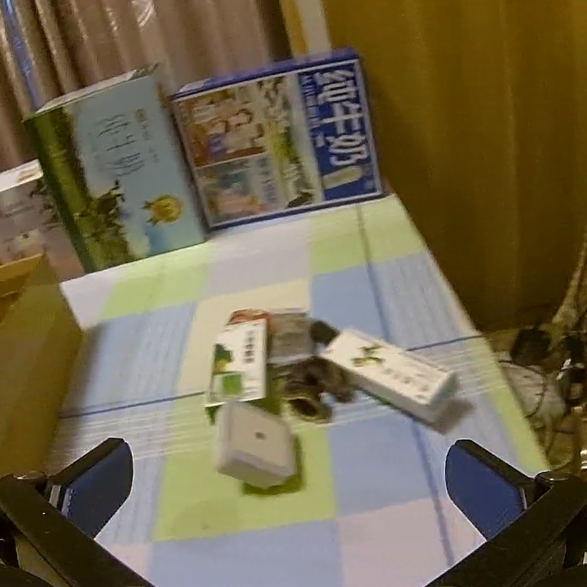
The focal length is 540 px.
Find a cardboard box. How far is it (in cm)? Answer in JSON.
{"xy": [276, 141], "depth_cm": 75.5}
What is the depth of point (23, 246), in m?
0.777
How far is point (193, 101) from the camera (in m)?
0.719
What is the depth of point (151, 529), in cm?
40.5
